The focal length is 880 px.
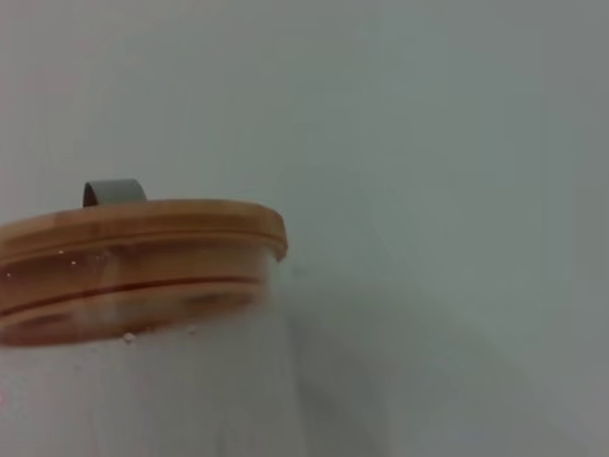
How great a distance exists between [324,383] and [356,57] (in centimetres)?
18.3

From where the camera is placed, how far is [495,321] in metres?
0.439

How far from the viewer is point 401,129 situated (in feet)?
1.581

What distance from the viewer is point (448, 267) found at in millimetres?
455

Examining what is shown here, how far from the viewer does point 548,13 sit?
0.462 m

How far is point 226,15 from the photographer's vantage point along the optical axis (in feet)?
1.792

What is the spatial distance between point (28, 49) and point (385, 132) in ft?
0.859

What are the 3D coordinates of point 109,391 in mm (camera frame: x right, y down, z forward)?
(-73, 61, 338)

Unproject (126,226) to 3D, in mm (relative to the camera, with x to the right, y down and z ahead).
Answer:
(-64, -1, 326)

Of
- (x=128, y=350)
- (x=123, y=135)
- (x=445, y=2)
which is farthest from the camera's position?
(x=123, y=135)

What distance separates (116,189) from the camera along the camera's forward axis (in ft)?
1.192

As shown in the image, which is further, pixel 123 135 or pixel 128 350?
pixel 123 135

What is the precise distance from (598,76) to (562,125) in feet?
0.097

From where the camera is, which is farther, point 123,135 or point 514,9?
point 123,135

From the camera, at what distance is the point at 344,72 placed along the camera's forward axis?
0.504 metres

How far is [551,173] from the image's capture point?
44.3 cm

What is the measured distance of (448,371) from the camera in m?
0.445

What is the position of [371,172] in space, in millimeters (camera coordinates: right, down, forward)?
(36, -31, 485)

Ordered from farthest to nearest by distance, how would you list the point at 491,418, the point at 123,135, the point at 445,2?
the point at 123,135 > the point at 445,2 > the point at 491,418

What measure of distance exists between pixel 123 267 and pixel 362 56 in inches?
8.86

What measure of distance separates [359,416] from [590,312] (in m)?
0.131

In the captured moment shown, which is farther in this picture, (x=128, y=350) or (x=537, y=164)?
(x=537, y=164)

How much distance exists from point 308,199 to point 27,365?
20.1 cm
